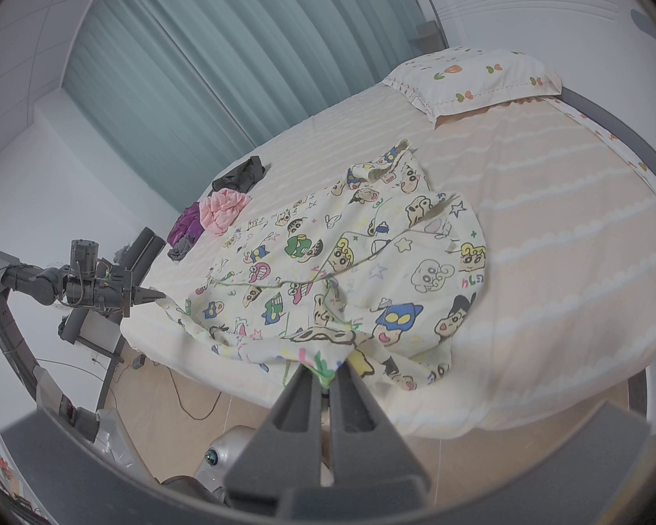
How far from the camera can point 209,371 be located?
30.8cm

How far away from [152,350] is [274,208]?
57.1 centimetres

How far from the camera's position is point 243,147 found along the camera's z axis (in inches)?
63.51

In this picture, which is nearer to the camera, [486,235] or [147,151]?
[486,235]

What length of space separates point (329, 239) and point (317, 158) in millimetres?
407

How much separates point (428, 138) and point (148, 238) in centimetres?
294.6

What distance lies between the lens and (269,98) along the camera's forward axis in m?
1.252

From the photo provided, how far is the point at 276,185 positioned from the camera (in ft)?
2.029

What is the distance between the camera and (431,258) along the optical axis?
22.4cm

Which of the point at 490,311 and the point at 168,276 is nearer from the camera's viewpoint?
the point at 490,311

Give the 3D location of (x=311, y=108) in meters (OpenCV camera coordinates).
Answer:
(-0.122, -1.190, 1.319)

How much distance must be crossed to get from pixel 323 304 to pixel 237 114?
1.855m

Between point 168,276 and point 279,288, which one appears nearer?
point 279,288

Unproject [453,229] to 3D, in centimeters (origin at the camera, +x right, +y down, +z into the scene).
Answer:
(15.4, -3.8, 22.3)

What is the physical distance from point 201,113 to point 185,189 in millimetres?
1050

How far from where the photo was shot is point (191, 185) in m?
2.008

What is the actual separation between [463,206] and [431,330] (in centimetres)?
16.2

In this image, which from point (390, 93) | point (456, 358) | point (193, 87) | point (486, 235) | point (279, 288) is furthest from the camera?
point (193, 87)

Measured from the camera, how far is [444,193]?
0.249 m

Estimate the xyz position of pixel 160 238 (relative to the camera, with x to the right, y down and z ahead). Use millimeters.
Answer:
(-2161, -280, 2116)

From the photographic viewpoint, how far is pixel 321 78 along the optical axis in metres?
1.124

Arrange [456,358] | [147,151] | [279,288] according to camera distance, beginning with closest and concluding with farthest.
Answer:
[456,358] → [279,288] → [147,151]

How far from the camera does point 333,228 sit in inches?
12.79
